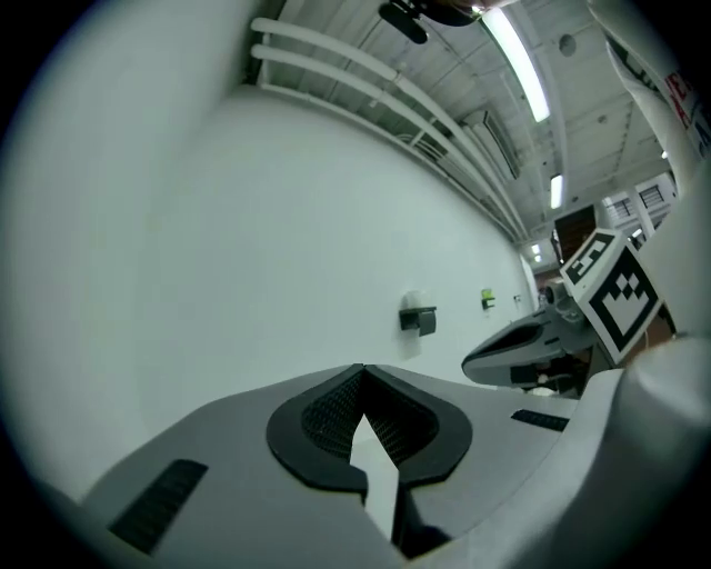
the spot at pixel (480, 158) depth from viewpoint = 131 cm
closer to camera (the spot at pixel (512, 259) vs the spot at pixel (377, 356)) = the spot at pixel (377, 356)
depth to the spot at pixel (343, 155) = 87 cm
the spot at pixel (387, 322) distance from lens = 74 cm
range to the spot at pixel (482, 277) = 154 cm
camera depth of the spot at pixel (463, 195) = 194 cm
